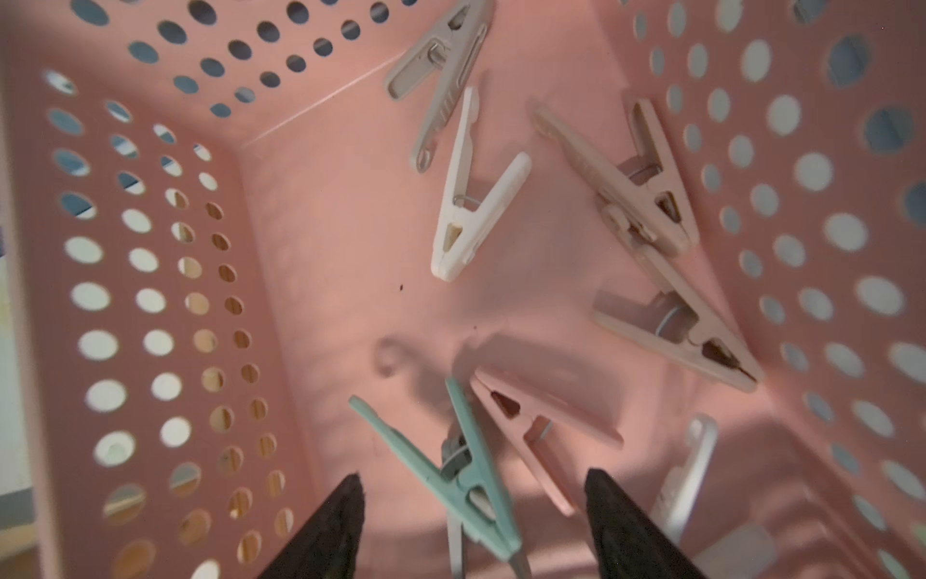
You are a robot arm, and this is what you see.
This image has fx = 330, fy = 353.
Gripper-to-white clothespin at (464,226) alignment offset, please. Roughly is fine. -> Left 2 millimeters, then up 53 millimeters.
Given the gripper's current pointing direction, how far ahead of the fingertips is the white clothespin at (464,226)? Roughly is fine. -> About 71 millimeters.
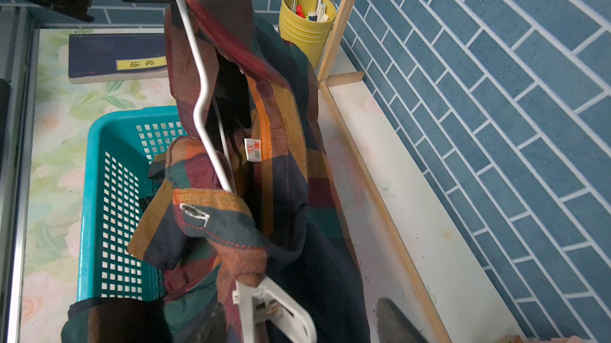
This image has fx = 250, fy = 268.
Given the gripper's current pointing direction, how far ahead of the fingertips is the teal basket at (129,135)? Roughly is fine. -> About 282 millimeters.
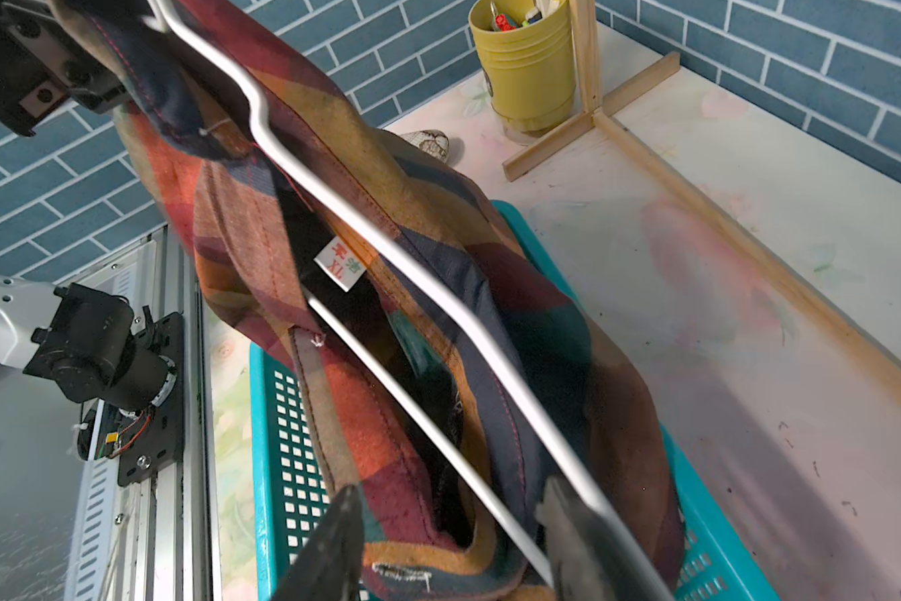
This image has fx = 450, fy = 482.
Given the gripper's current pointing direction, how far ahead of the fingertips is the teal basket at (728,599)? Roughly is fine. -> About 69 millimeters.
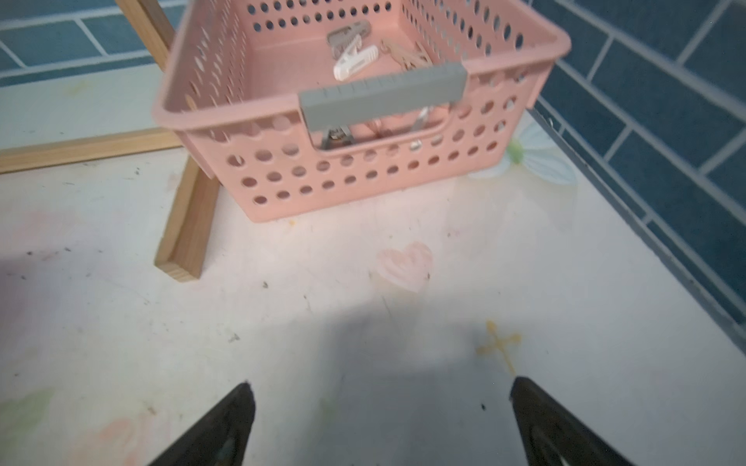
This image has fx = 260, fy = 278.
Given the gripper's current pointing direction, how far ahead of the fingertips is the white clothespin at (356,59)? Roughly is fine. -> About 272 millimeters.
